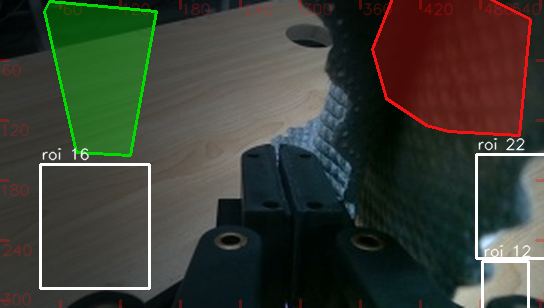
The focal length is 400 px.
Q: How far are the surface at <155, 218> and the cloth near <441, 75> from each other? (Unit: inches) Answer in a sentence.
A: The surface at <155, 218> and the cloth near <441, 75> sit about 6.9 in from each other.
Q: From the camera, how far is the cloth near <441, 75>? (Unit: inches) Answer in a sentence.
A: The z-distance from the camera to the cloth near <441, 75> is 2.9 in.
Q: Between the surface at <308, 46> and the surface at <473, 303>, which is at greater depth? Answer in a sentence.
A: Between the surface at <308, 46> and the surface at <473, 303>, the object deeper in the scene is the surface at <308, 46>.
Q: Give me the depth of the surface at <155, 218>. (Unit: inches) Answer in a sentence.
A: The photo places the surface at <155, 218> at a depth of 8.4 in.
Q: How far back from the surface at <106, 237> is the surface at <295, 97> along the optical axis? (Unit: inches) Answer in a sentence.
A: The surface at <295, 97> sits deeper in the scene than the surface at <106, 237>, by 4.5 in.
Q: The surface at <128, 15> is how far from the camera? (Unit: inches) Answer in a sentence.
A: Looking through the camera, the surface at <128, 15> is about 67.6 in away.
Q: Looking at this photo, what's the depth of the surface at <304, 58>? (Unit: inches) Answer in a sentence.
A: The surface at <304, 58> is at a depth of 14.1 in.
